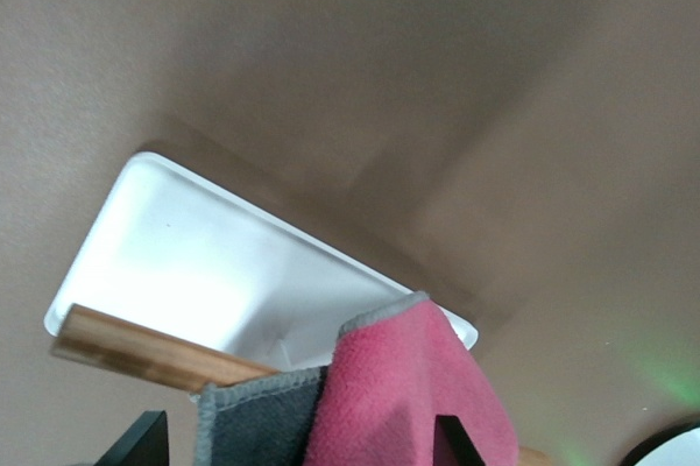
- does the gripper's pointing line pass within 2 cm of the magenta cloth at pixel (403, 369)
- No.
